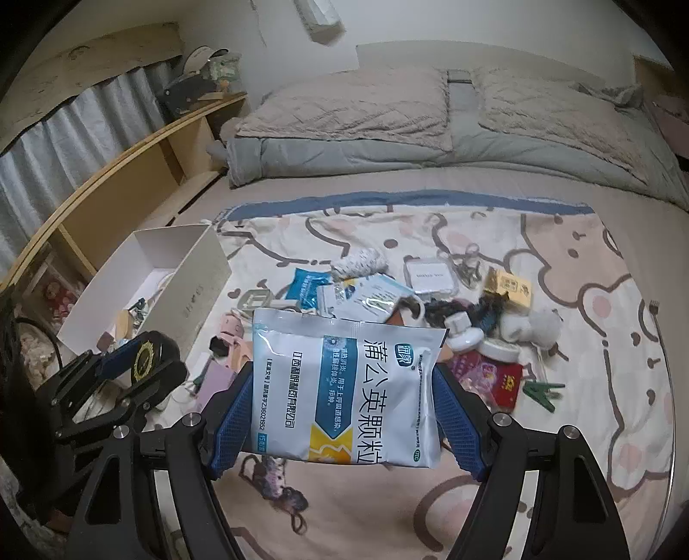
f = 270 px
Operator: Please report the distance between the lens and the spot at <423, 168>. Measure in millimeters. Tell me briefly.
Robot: Estimated at 681 mm.
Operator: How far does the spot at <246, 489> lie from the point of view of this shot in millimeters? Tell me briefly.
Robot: Somewhere near 225 mm.
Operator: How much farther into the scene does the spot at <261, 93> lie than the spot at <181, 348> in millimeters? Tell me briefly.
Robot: Something like 581 mm.
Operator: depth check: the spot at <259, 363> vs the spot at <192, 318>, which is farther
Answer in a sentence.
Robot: The spot at <192, 318> is farther.
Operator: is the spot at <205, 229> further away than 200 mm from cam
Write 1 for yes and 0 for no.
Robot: 1
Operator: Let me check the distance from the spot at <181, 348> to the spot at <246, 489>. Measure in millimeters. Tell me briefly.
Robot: About 240 mm apart.
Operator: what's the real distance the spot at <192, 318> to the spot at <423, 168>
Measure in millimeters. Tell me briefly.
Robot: Best guess: 689 mm.
